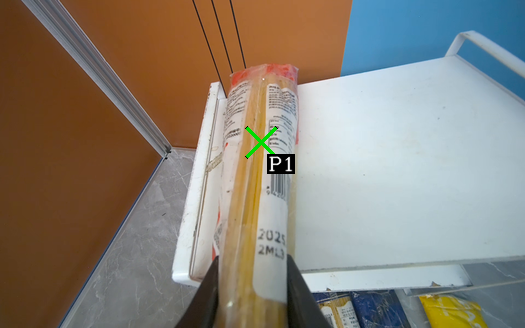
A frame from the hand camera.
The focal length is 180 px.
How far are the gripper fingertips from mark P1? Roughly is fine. Around 6cm
